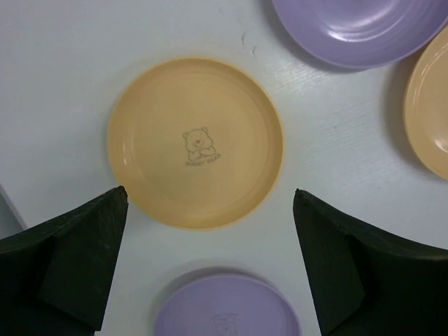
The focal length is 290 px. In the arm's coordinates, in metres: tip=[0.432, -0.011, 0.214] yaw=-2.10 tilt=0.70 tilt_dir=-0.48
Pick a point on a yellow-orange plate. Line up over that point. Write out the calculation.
Yellow-orange plate: at (431, 104)
Spot straight below the gripper: (225, 147)
Gap right in the picture ≈ 0.235 m
Gap up in the picture ≈ 0.050 m
Picture right, in the arm's axes = (cos(yaw), sin(yaw)) = (cos(-2.10), sin(-2.10)) = (-0.505, -0.863)
Picture up, in the arm's axes = (-sin(yaw), cos(yaw)) = (0.863, -0.505)
Move = gap right × picture right + gap up × picture up = 0.235 × (-0.505, -0.863) + 0.050 × (0.863, -0.505) = (-0.076, -0.228) m
Goal = tip + move = (0.432, -0.011) + (-0.076, -0.228) = (0.356, -0.239) m
Length of the move = √((-0.076)² + (-0.228)²) = 0.240 m
Already lined up (within 0.02 m)? 0.240 ≥ 0.02, so no
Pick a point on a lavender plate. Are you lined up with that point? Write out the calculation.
Lavender plate: at (225, 304)
Spot straight below the gripper: (225, 147)
Gap right in the picture ≈ -0.002 m
Gap up in the picture ≈ -0.220 m
Picture right, in the arm's axes = (cos(yaw), sin(yaw)) = (cos(-2.10), sin(-2.10)) = (-0.505, -0.863)
Picture up, in the arm's axes = (-sin(yaw), cos(yaw)) = (0.863, -0.505)
Move = gap right × picture right + gap up × picture up = -0.002 × (-0.505, -0.863) + (-0.220) × (0.863, -0.505) = (-0.189, 0.113) m
Goal = tip + move = (0.432, -0.011) + (-0.189, 0.113) = (0.243, 0.102) m
Length of the move = √((-0.189)² + 0.113²) = 0.220 m
Lined up (within 0.02 m)? 0.220 ≥ 0.02, so no
